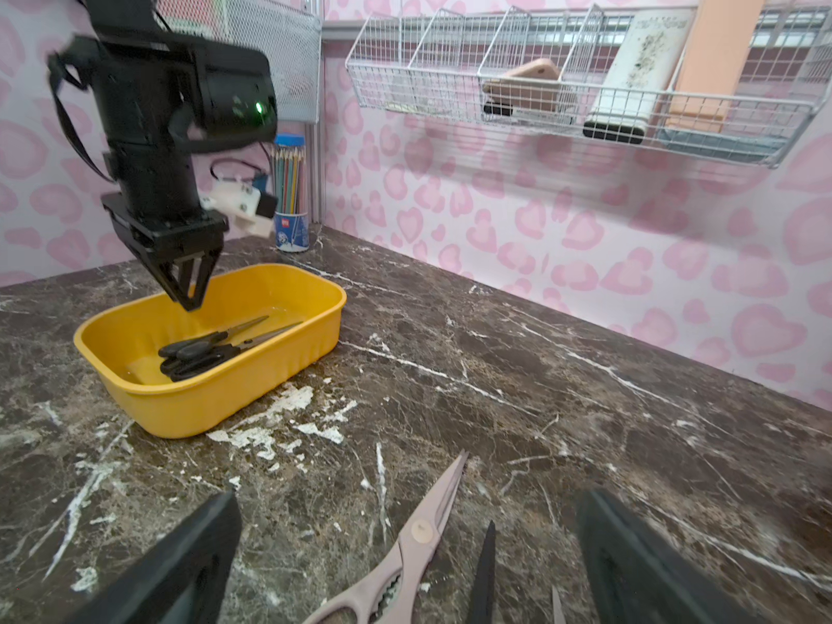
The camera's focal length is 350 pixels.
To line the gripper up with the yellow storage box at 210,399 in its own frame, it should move 16.8 cm left and 10.8 cm down.
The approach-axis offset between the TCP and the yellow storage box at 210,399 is 17.3 cm.
